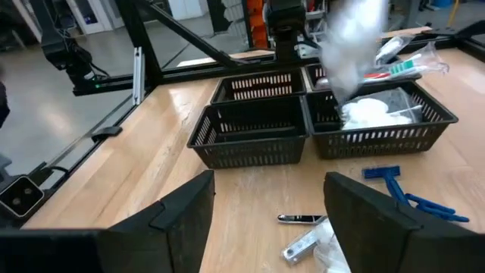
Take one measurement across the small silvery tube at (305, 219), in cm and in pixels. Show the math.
Real size ≈ 4.7 cm
Endpoints: (277, 219), (323, 220)
Size in pixels = √((323 − 277)² + (220 − 219)²) = 46 px
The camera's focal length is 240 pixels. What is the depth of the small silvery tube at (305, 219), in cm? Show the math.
Distance from the camera = focal length × real size ÷ size in pixels = 240 × 4.7 ÷ 46 = 24.5 cm
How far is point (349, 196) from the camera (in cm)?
8.2
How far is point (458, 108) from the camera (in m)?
0.359
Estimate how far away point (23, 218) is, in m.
0.329
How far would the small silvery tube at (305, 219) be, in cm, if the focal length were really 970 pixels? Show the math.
Distance from the camera = focal length × real size ÷ size in pixels = 970 × 4.7 ÷ 46 = 99.1 cm
